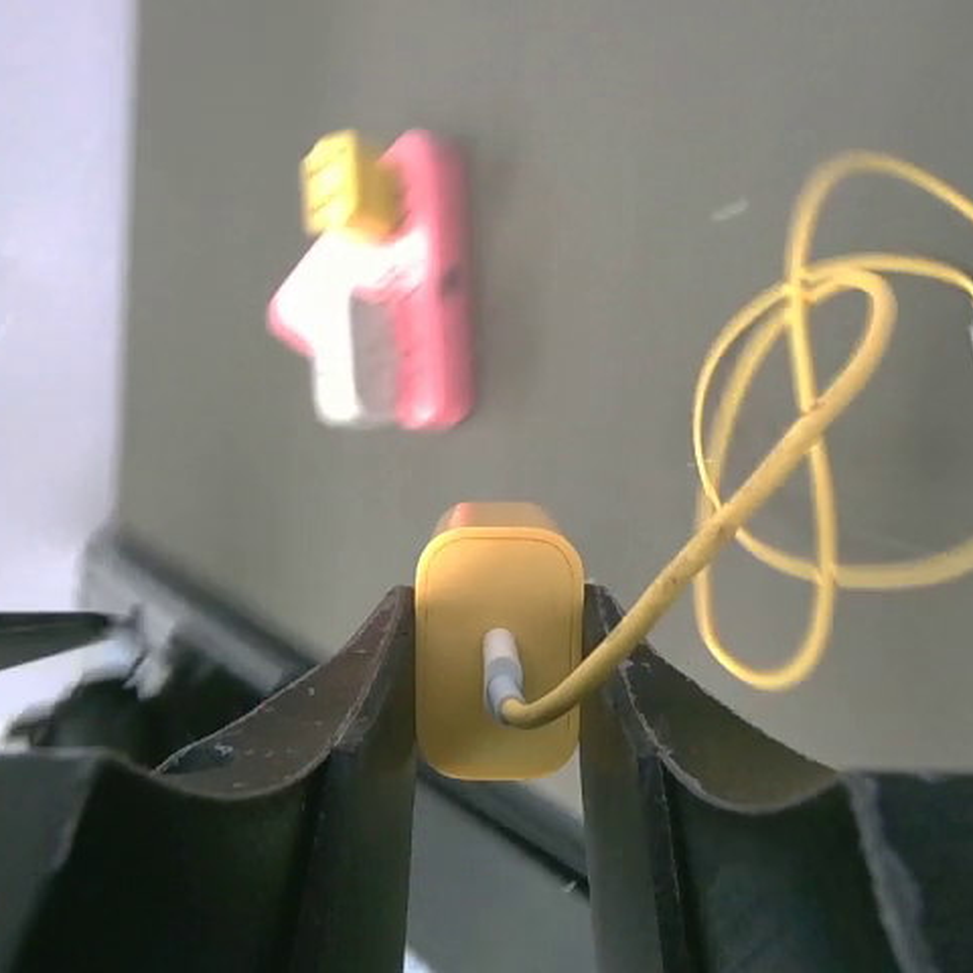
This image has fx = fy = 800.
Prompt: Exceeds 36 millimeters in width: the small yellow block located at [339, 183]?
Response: Yep.

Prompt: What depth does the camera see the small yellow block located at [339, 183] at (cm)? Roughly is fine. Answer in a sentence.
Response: Seen from the camera, the small yellow block located at [339, 183] lies at a depth of 38 centimeters.

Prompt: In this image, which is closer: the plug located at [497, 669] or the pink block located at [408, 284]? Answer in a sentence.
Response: Out of the plug located at [497, 669] and the pink block located at [408, 284], closest to the camera is the plug.

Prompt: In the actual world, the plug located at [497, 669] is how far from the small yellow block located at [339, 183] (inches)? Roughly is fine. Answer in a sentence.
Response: Going straight from the plug located at [497, 669] to the small yellow block located at [339, 183] covers 13 inches.

